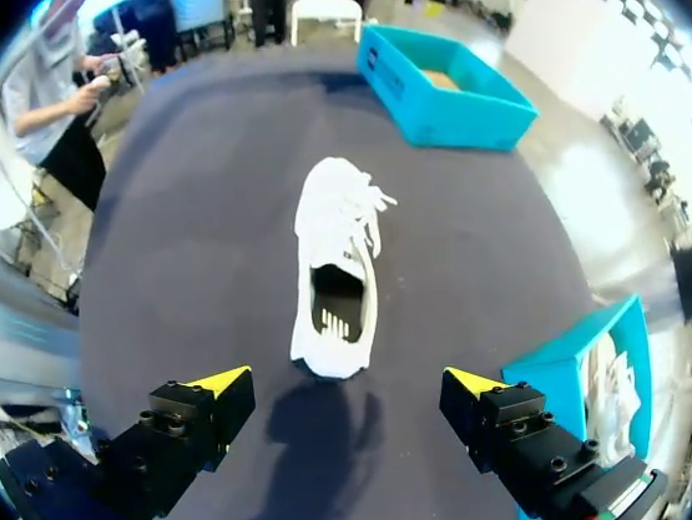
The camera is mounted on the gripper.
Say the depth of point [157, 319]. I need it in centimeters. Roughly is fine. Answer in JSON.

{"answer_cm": 29}

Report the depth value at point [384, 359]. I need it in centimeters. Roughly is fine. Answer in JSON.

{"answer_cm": 30}

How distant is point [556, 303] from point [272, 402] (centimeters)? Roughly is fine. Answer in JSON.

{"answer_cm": 50}

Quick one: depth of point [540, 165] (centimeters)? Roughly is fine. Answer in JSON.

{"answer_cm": 53}

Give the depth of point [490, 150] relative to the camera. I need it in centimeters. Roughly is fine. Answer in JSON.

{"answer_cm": 50}

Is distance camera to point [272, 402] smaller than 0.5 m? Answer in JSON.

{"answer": true}

